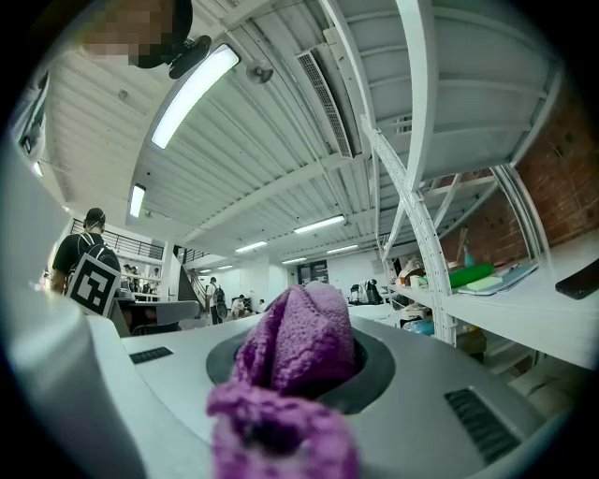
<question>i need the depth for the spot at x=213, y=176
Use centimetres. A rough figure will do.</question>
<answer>It's 201 cm away.</answer>
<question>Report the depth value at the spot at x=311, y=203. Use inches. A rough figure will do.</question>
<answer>Close to 121 in.</answer>
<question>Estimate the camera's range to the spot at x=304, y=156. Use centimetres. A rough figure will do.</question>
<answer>193 cm from the camera.</answer>
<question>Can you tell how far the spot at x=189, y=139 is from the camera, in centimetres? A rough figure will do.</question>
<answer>I'd say 132 cm.</answer>
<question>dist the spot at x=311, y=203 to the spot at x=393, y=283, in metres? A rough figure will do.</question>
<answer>Around 2.24 m, point to point.</answer>
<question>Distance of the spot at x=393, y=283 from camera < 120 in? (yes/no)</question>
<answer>yes</answer>
